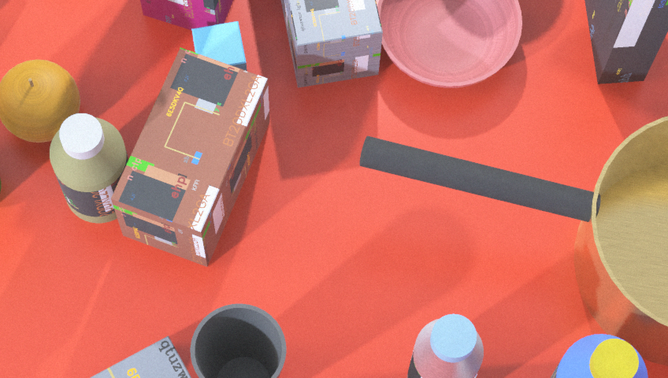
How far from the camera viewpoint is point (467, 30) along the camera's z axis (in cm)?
127.4

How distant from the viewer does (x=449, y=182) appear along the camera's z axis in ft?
3.665

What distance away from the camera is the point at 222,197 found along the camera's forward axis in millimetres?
1163

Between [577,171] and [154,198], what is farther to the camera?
[577,171]

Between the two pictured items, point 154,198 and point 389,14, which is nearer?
point 154,198

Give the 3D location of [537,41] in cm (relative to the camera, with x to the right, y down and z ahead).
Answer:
(16.3, -11.8, 127.7)

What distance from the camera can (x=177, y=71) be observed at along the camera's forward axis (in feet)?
3.840

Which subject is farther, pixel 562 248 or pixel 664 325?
pixel 562 248

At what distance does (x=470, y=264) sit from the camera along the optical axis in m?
1.210

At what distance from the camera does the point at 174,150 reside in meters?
1.148

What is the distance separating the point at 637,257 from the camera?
3.971 ft

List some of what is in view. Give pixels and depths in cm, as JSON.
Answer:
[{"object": "bottle", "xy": [88, 165], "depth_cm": 113.1}, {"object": "box", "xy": [192, 157], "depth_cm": 114.7}]

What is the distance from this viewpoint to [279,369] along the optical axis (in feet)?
3.529

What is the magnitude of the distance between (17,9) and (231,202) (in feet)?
0.800

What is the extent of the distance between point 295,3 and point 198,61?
3.46 inches

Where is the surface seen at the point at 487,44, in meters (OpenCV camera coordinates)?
(0.122, -0.115, 1.269)

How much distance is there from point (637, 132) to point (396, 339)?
234 millimetres

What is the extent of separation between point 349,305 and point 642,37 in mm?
297
